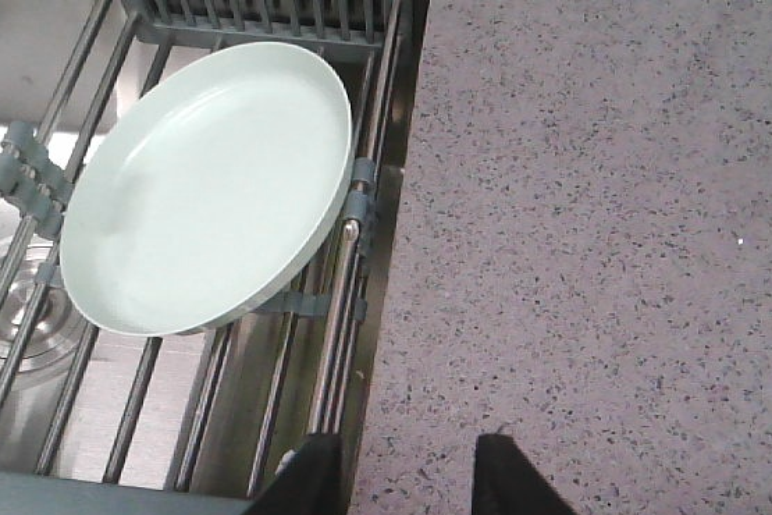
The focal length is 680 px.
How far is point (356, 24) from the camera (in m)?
0.450
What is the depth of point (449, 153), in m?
0.347
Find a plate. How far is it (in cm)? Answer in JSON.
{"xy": [212, 191], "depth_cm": 39.1}
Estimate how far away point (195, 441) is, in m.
0.338
